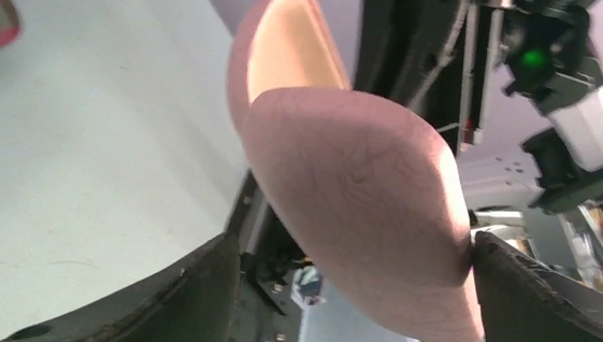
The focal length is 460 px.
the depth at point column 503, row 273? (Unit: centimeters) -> about 11.1 centimeters
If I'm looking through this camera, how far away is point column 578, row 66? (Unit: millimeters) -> about 309 millimeters
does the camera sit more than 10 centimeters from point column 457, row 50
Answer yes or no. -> yes
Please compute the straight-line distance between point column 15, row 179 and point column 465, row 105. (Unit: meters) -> about 0.288 meters
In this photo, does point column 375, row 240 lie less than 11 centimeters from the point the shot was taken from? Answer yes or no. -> no
